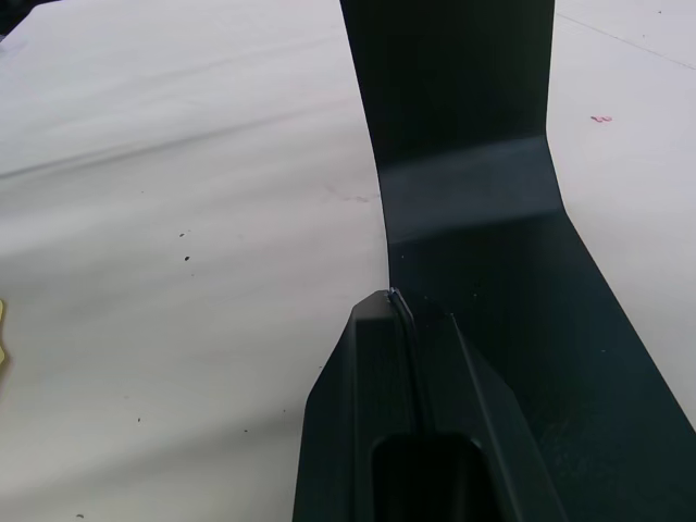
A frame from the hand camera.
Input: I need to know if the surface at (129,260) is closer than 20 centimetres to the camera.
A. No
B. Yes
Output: B
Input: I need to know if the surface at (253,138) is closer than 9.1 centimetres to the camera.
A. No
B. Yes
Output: A
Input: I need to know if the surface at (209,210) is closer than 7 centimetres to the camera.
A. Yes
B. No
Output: B
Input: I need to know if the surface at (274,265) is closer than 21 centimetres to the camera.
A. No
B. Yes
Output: B
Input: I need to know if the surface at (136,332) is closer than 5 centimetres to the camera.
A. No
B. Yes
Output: A
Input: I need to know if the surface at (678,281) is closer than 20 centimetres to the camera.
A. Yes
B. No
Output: A
